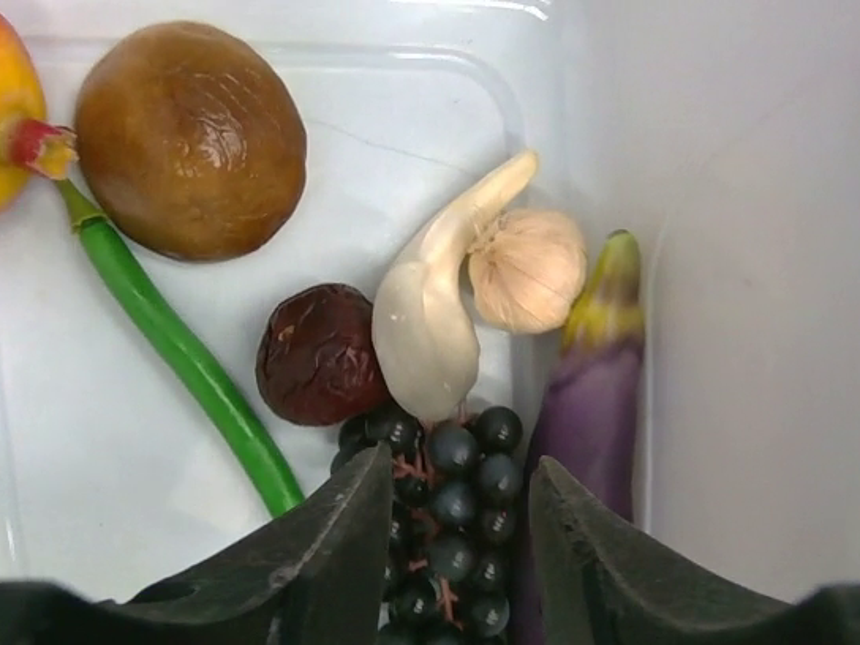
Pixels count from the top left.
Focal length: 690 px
Question: Does the round fruit seen at [187, 122] fit in 2.1in of space side to side?
A: Yes
B: No
Answer: B

Question: Compute the depth of the round fruit seen at [187, 122] in camera coordinates.
A: 30.1in
B: 19.6in
C: 12.8in
D: 8.3in
Answer: D

